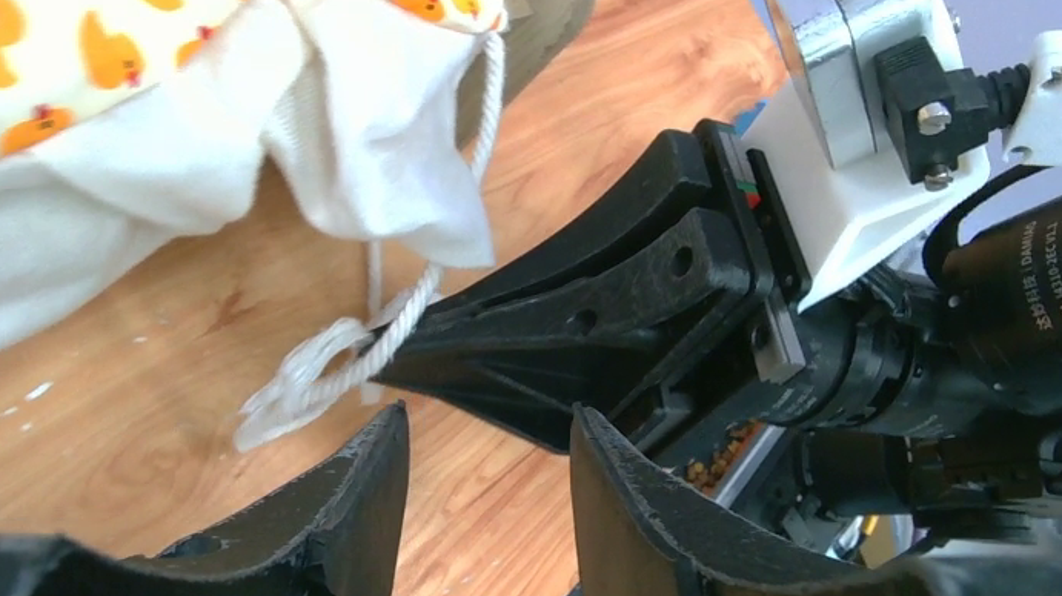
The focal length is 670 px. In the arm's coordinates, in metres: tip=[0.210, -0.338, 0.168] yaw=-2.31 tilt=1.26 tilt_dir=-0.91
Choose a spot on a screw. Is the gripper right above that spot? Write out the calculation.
Screw: pixel (933, 114)
Where the gripper would land: (309, 488)
Error right in the picture ≈ 0.050 m
Error up in the picture ≈ 0.050 m
Picture right, in the arm's axes = (cos(yaw), sin(yaw)) = (cos(-2.31), sin(-2.31)) = (-0.674, -0.739)
Picture up, in the arm's axes = (-sin(yaw), cos(yaw)) = (0.739, -0.674)
Move = error right × picture right + error up × picture up = 0.050 × (-0.674, -0.739) + 0.050 × (0.739, -0.674) = (0.003, -0.071) m
Target = tip + move = (0.210, -0.338) + (0.003, -0.071) = (0.213, -0.409) m
Length of the move = √(0.003² + (-0.071)²) = 0.071 m
Lined up (within 0.02 m)? 0.071 ≥ 0.02, so no
